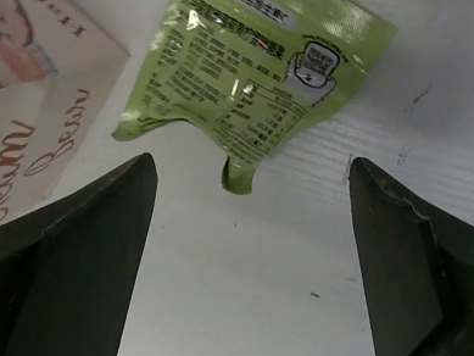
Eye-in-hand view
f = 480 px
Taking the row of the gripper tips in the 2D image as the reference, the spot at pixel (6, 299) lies below it.
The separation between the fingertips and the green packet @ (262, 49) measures 6.8 cm.
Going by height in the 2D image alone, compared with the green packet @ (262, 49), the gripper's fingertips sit lower.
